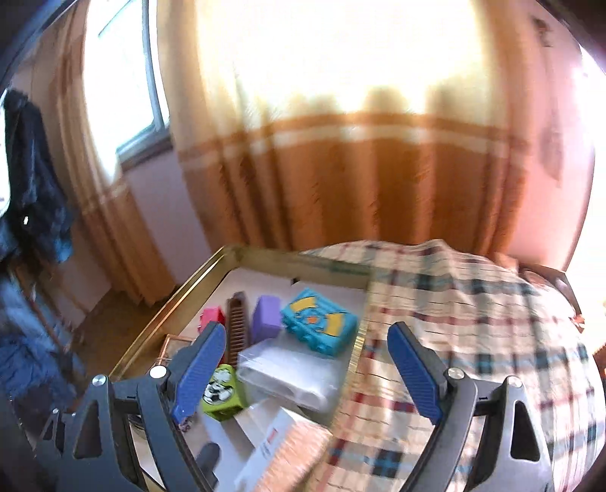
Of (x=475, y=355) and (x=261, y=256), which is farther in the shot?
(x=261, y=256)

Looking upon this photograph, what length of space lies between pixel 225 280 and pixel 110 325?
1.49 metres

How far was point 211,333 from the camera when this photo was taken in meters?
0.10

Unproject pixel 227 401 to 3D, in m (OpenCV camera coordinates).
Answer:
(-0.060, 0.109, 0.148)

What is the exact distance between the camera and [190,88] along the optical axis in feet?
1.40

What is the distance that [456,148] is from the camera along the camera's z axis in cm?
41.7

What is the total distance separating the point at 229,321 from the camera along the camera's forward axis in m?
0.23

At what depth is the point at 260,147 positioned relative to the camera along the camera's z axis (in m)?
0.53

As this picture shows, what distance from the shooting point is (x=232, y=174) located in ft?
1.95

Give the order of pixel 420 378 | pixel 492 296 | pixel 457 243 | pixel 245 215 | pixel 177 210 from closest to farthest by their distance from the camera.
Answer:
1. pixel 420 378
2. pixel 492 296
3. pixel 457 243
4. pixel 245 215
5. pixel 177 210

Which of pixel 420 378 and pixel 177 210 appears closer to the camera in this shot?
pixel 420 378

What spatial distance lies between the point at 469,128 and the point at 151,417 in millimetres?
631

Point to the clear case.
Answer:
[287, 371]

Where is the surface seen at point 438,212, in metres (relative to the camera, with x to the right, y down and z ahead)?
(0.351, -0.128, 0.533)

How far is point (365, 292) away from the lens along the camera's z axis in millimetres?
255

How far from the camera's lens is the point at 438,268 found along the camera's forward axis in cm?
27.0

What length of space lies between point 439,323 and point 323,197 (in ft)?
1.51

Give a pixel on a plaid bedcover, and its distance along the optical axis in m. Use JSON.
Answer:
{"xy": [473, 322], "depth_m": 0.205}

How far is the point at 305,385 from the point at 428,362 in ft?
0.32
